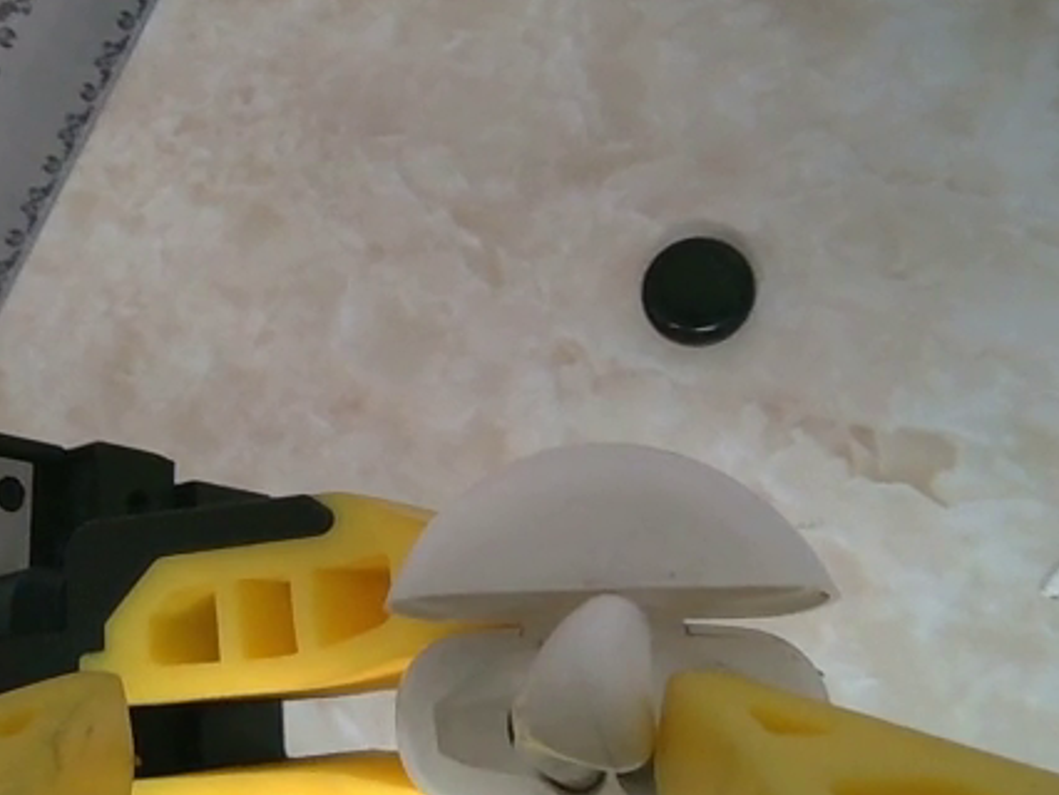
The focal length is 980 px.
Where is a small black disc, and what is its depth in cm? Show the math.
Pixel: (699, 286)
Endpoints: (642, 291), (756, 291)
Size in the image = 756 - 642 = 114 px
Physical size: about 4.8 cm
Depth = focal length * physical size / size in the image = 980 * 4.8 / 114 = 41.3 cm
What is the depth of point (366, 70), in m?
0.559
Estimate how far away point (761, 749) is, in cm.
7.3
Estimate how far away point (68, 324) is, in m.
0.614
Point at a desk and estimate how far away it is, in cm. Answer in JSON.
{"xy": [587, 43], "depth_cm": 50.0}
